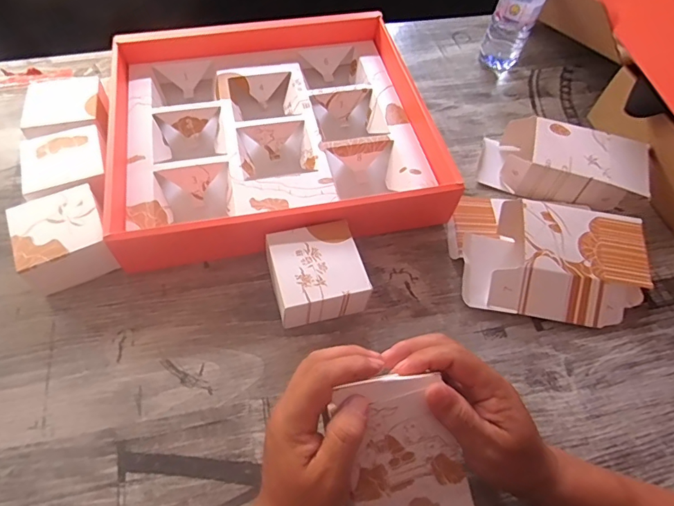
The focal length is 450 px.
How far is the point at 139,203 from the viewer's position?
1.558 ft

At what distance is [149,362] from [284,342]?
132mm

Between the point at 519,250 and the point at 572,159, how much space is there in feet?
0.471

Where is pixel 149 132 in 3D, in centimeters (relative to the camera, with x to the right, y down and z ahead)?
(-23.2, -14.8, 53.7)

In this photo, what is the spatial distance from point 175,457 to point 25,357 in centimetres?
18.3

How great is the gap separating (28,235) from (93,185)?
0.083 m

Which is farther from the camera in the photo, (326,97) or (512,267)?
(326,97)

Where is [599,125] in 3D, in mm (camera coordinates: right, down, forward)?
(354, -174, 629)

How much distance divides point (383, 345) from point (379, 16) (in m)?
0.461

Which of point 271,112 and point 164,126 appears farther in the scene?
point 271,112

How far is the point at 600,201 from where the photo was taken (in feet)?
1.804

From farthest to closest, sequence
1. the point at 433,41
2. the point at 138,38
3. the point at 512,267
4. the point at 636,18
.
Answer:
1. the point at 433,41
2. the point at 138,38
3. the point at 636,18
4. the point at 512,267

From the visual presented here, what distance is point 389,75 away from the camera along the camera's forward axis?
618 mm

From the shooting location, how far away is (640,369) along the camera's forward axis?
468mm

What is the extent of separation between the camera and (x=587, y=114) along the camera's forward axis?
67.2cm

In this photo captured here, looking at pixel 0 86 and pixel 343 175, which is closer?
pixel 343 175

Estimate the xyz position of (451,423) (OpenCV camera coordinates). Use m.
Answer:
(0.079, 0.119, 0.318)

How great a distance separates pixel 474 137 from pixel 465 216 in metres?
0.148

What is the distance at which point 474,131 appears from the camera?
626mm

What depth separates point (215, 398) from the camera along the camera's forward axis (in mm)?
414

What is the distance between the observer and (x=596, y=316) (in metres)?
0.484

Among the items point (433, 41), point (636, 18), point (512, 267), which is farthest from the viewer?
point (433, 41)

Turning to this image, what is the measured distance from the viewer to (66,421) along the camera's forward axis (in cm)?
39.3
